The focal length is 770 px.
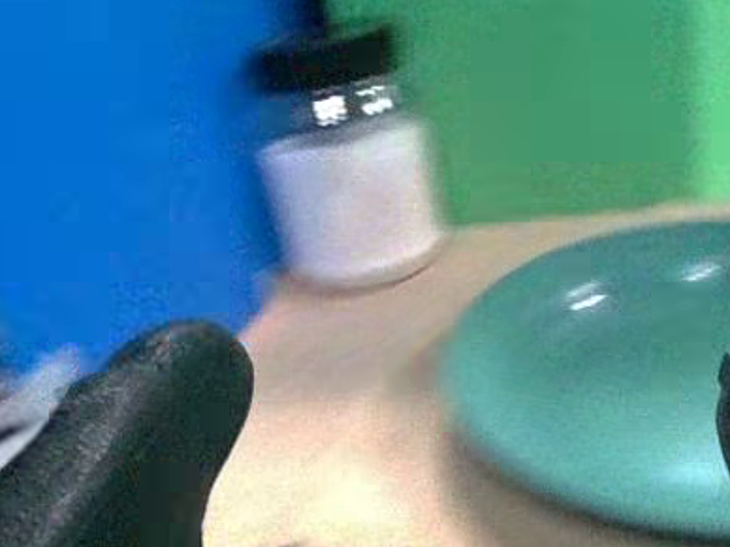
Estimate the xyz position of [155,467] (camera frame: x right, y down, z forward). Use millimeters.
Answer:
(-20, 18, 73)

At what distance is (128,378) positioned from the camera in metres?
0.080

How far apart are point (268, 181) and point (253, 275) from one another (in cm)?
6.1

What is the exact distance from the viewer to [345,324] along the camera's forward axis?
17.64 inches

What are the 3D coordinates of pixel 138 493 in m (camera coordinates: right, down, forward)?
(-0.020, 0.020, 0.070)

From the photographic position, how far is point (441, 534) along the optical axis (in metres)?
0.277

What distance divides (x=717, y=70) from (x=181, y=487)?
0.473 m

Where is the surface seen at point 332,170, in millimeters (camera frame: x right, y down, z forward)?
(-19, -61, 459)

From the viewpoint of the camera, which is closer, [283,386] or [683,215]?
[283,386]

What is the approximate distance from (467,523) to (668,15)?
1.109ft

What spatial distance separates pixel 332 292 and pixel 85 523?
432 millimetres

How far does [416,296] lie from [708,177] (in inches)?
8.28

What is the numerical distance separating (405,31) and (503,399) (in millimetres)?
286

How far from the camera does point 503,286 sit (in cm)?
37.5

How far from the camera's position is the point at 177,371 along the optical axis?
84mm

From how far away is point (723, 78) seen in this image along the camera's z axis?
46.4 cm

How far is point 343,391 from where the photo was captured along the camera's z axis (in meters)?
0.372

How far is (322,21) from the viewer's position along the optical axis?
0.537m

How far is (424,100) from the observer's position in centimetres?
51.9
